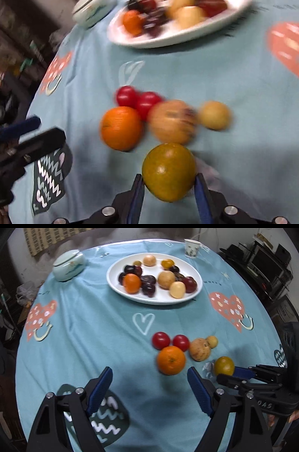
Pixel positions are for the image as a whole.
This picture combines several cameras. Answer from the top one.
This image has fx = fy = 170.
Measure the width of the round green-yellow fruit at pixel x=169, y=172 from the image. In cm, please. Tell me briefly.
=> The width of the round green-yellow fruit at pixel x=169, y=172 is 3.8 centimetres.
